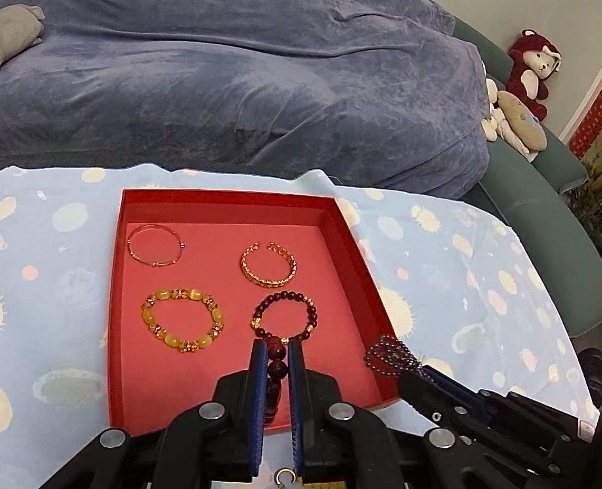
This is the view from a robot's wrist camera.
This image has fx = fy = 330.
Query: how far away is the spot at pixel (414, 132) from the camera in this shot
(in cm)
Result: The spot at pixel (414, 132) lies at roughly 99.4 centimeters from the camera.
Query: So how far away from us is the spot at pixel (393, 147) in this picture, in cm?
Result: The spot at pixel (393, 147) sits 97.7 centimeters from the camera.
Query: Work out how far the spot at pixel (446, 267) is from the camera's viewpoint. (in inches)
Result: The spot at pixel (446, 267) lies at roughly 18.1 inches from the camera.
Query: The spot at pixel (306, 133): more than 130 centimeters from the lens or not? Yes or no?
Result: No
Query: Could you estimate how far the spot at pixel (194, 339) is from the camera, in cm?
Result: Looking through the camera, the spot at pixel (194, 339) is about 26.6 centimeters away.
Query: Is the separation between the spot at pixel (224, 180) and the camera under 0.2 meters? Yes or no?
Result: No
